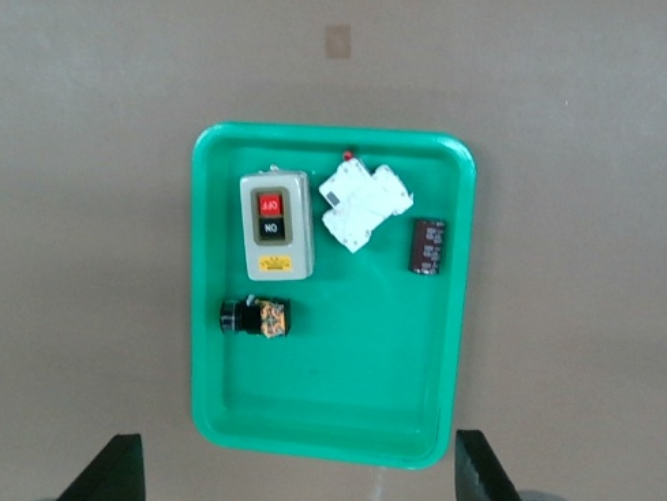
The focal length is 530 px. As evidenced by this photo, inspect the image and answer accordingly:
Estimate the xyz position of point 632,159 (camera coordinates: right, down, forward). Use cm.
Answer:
(27.0, -8.3, 47.3)

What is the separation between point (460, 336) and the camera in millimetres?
497

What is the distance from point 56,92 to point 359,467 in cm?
50.2

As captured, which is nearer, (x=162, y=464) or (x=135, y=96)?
(x=135, y=96)

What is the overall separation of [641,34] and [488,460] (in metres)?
0.46

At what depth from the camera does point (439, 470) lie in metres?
0.56

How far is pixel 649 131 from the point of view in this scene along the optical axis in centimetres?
46.6

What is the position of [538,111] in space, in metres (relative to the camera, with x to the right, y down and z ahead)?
(0.185, -0.126, 0.475)

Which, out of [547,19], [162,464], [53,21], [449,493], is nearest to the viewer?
[547,19]

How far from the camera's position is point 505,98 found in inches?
18.74

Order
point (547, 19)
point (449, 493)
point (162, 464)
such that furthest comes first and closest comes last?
1. point (162, 464)
2. point (449, 493)
3. point (547, 19)

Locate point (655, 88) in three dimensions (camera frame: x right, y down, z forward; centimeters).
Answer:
(28.3, -14.3, 45.8)

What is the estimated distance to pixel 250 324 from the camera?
0.52 m

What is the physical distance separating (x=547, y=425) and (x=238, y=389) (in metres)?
0.32

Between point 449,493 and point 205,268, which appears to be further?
point 449,493

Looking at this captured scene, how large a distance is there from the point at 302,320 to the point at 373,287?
0.08 metres

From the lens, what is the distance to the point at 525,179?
1.602ft

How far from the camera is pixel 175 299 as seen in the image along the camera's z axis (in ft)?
1.84

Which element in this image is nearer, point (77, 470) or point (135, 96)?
point (135, 96)

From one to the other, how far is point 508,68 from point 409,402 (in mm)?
338

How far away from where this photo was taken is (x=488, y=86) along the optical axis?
476 millimetres

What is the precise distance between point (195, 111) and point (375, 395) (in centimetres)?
33.9

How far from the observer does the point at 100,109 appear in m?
0.53
